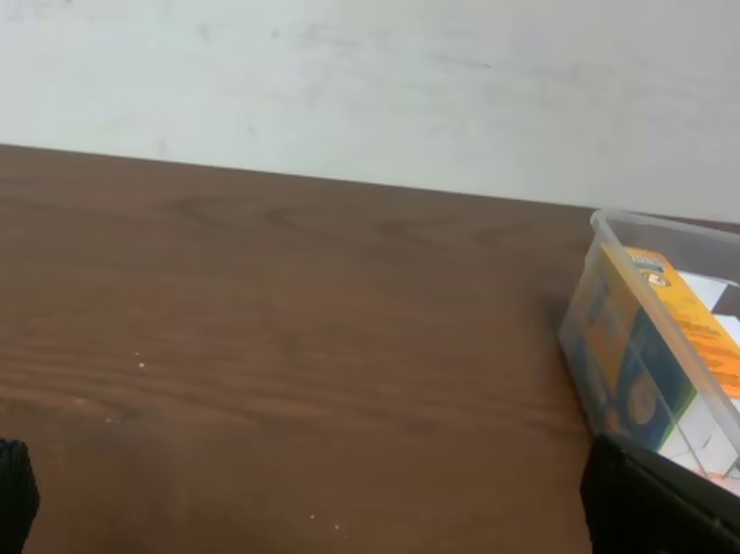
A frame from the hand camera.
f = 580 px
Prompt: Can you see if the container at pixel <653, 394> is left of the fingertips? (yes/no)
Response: no

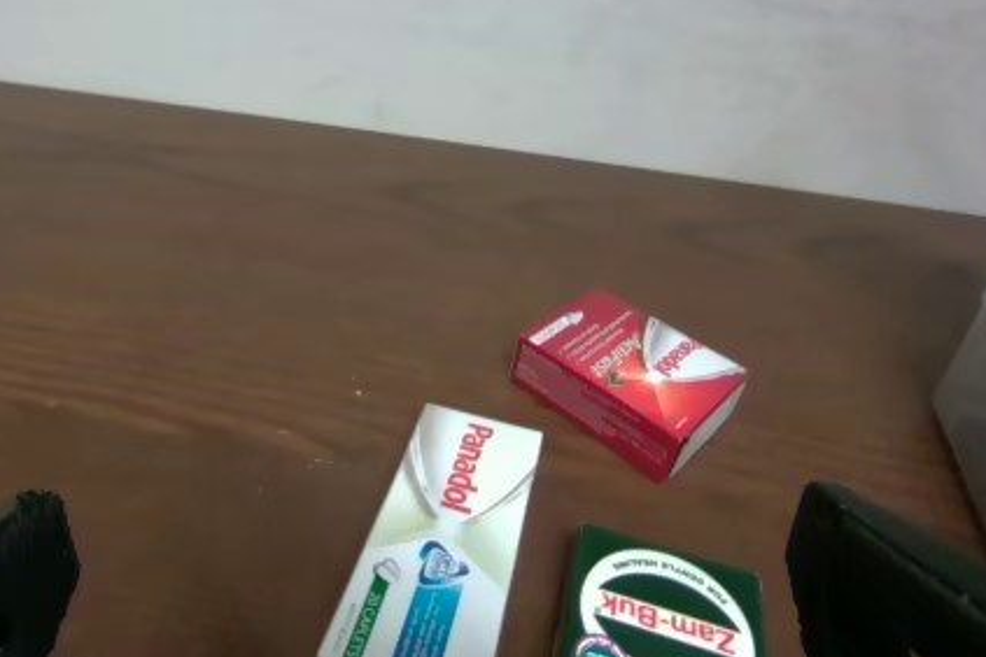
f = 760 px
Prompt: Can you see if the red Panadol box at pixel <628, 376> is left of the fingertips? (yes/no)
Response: no

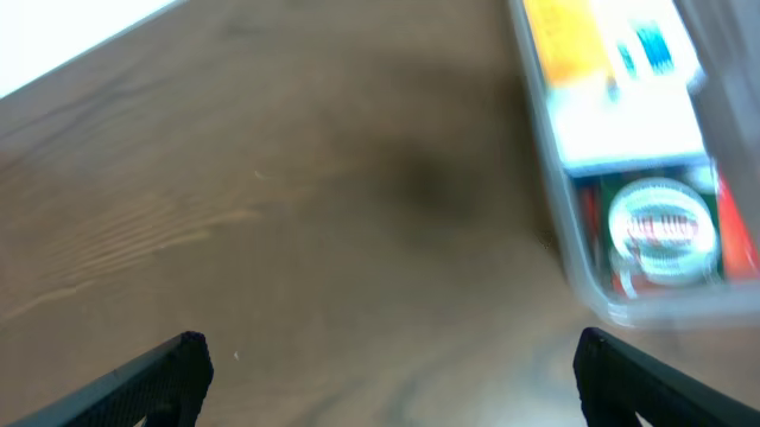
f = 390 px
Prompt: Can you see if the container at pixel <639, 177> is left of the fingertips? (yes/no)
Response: no

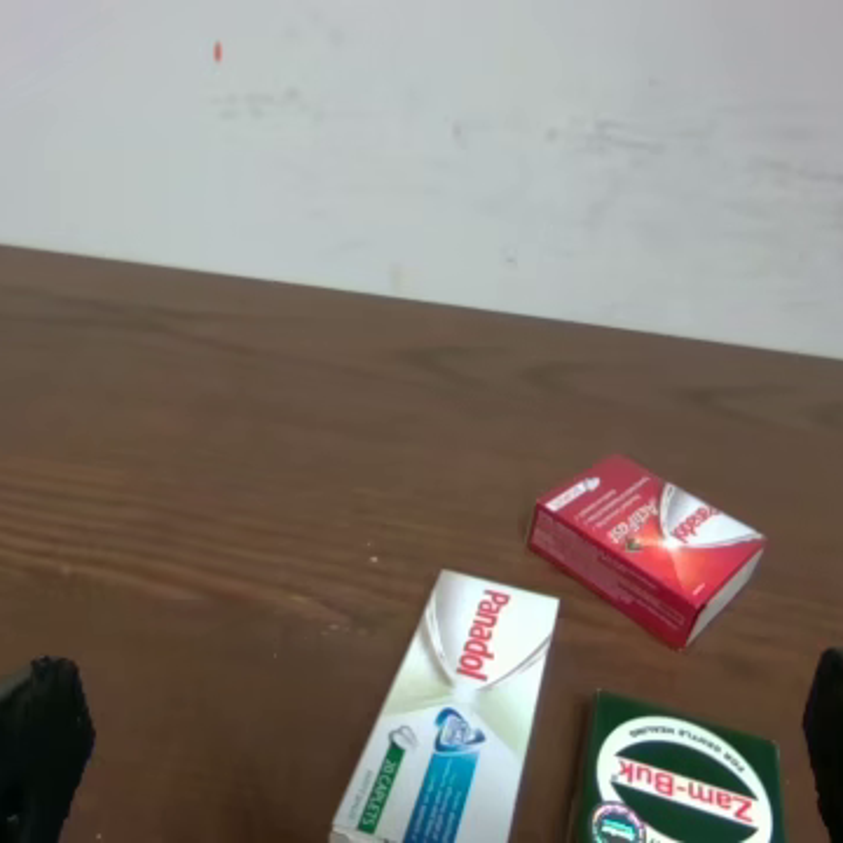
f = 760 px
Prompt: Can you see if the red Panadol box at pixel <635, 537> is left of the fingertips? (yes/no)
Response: no

